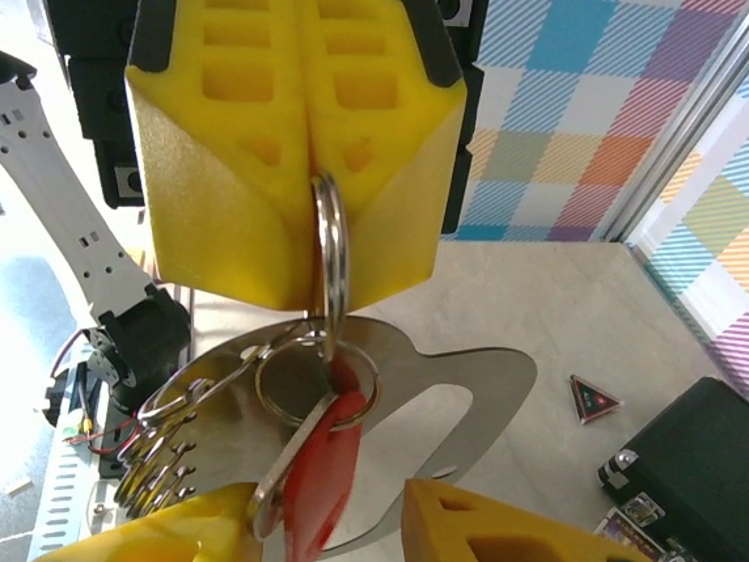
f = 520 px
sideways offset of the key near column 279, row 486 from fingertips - 0.9cm to the left
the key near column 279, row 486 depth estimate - 8.7cm
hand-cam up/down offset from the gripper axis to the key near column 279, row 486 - 0.8cm up
